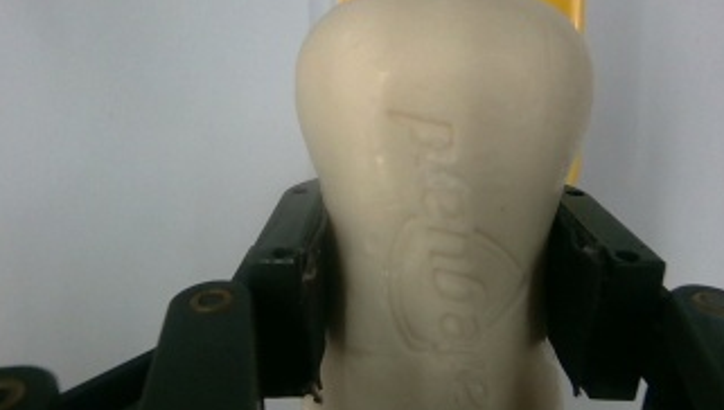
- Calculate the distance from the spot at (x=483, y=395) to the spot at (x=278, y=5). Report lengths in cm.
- 19 cm
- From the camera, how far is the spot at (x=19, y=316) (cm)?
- 22 cm
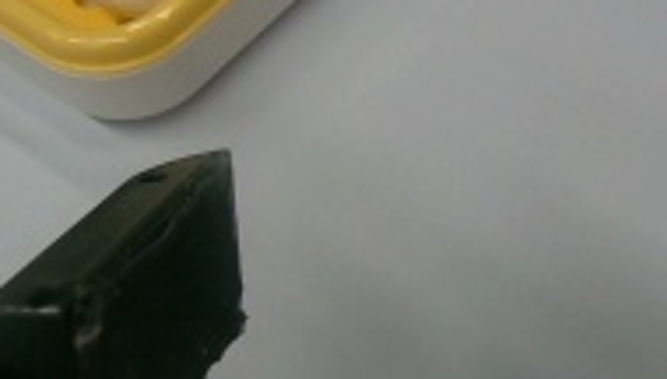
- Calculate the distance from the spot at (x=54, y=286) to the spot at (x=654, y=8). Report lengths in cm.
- 22 cm
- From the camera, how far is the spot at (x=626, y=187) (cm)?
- 20 cm
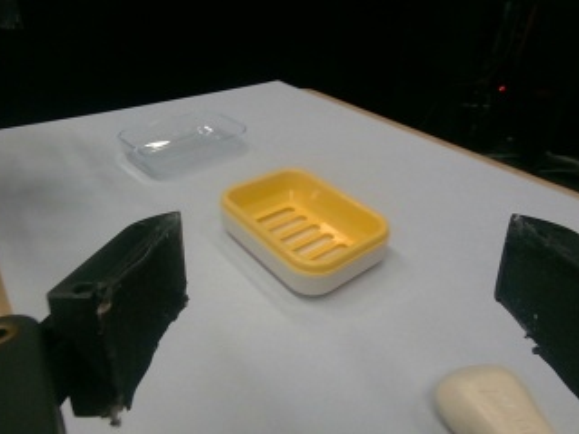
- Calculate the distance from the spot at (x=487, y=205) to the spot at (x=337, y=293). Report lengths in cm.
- 22 cm
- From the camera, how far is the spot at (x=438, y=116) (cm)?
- 214 cm
